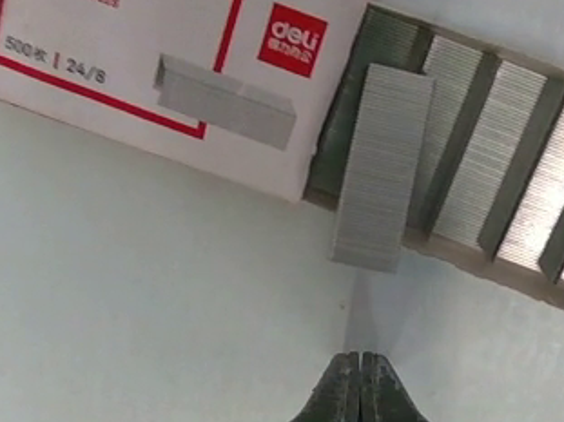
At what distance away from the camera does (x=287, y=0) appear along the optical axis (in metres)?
0.123

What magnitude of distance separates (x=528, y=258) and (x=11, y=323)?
0.112 meters

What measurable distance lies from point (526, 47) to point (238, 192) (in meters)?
0.061

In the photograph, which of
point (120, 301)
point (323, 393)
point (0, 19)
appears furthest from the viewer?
point (120, 301)

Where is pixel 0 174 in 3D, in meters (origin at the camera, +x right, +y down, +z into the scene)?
(-0.057, -0.007, 0.154)

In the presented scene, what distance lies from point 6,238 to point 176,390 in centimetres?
4.8

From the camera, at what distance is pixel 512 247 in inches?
5.12

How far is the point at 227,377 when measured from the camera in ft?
0.509

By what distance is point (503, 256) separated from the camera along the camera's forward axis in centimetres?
13.1

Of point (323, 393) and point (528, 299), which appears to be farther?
point (528, 299)

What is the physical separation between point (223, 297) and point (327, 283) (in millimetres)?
22

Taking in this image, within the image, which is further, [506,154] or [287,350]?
[287,350]

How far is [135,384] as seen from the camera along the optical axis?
0.526ft

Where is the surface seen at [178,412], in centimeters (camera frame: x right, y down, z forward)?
(-2.3, 4.5, 16.0)

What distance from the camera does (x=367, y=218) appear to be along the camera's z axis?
13.3 centimetres

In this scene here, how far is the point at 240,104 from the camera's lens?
0.421 ft

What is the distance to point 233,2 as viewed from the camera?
125 mm
